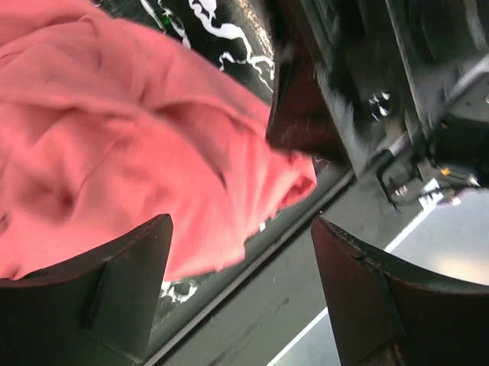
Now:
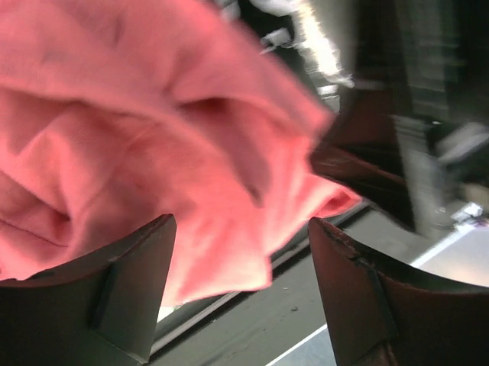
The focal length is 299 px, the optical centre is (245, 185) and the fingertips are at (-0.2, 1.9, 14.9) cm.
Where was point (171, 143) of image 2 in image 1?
[149, 137]
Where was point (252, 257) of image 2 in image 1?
[227, 233]
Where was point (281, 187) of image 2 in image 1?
[247, 172]
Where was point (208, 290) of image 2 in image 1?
[195, 262]
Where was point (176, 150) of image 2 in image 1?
[154, 143]
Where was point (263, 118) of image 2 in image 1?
[223, 118]
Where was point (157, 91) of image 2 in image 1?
[134, 100]
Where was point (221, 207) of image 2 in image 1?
[197, 188]
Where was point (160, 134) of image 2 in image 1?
[140, 131]
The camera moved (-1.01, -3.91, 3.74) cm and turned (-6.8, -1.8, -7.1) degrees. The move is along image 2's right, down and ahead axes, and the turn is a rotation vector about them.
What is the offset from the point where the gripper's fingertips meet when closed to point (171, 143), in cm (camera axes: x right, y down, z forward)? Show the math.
Same point in image 1: (149, 137)
Lens distortion: small
With the camera's turn undone = (149, 137) rotated by (6.8, 1.8, 7.1) degrees = (166, 89)
Disparity in y = 89 − 143 = -54 px
Pixels from centre = 89 − 185 = -96 px
Depth = (focal length × move down − pixels from centre × move ahead) ÷ disparity = (299 × (-3.91) − (-96) × 3.74) ÷ (-54) = (-1169.09 − (-359.04)) ÷ (-54) = -810.05 ÷ (-54) = 15.0 cm
Right of the camera = (x − centre x) × depth ÷ focal length = (171 − 245) × 15.0 ÷ 299 = -3.7 cm
Down from the camera = (y − centre y) × depth ÷ focal length = (143 − 185) × 15.0 ÷ 299 = -2.1 cm
From the fingertips = (right, down, depth) − fingertips = (-3.7, -2.1, 15.0) − (-0.2, 1.9, 14.9) = (-3.5, -4.0, 0.1) cm
Between the fingers? no
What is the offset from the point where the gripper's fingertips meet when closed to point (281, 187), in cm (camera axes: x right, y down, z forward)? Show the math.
Same point in image 1: (247, 172)
Lens distortion: small
With the camera's turn undone = (247, 172) rotated by (6.8, 1.8, 7.1) degrees = (260, 137)
Disparity in y = 137 − 187 = -50 px
Pixels from centre = 137 − 185 = -48 px
Depth = (focal length × move down − pixels from centre × move ahead) ÷ disparity = (299 × (-3.91) − (-48) × 3.74) ÷ (-50) = (-1169.09 − (-179.52)) ÷ (-50) = -989.57 ÷ (-50) = 19.8 cm
Right of the camera = (x − centre x) × depth ÷ focal length = (281 − 245) × 19.8 ÷ 299 = 2.4 cm
Down from the camera = (y − centre y) × depth ÷ focal length = (187 − 185) × 19.8 ÷ 299 = 0.1 cm
From the fingertips = (right, down, depth) − fingertips = (2.4, 0.1, 19.8) − (-0.2, 1.9, 14.9) = (2.6, -1.8, 4.9) cm
Between the fingers? no
